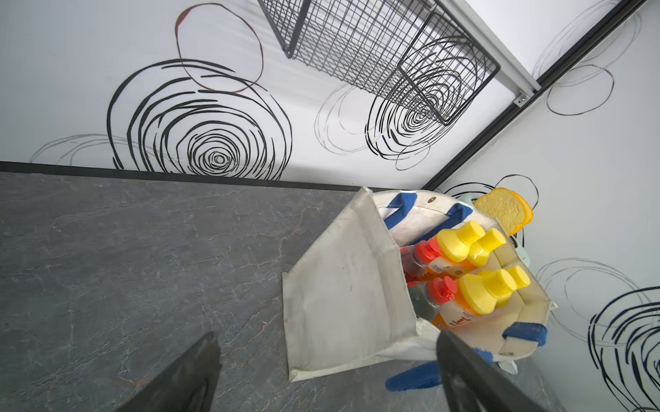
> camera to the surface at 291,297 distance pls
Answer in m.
about 0.364 m
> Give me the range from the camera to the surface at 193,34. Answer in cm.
about 31.7 cm
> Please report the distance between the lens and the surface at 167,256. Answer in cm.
about 34.3 cm
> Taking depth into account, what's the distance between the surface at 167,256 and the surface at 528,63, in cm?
about 89.1 cm
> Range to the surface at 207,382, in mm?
about 84 mm
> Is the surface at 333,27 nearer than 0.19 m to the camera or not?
no
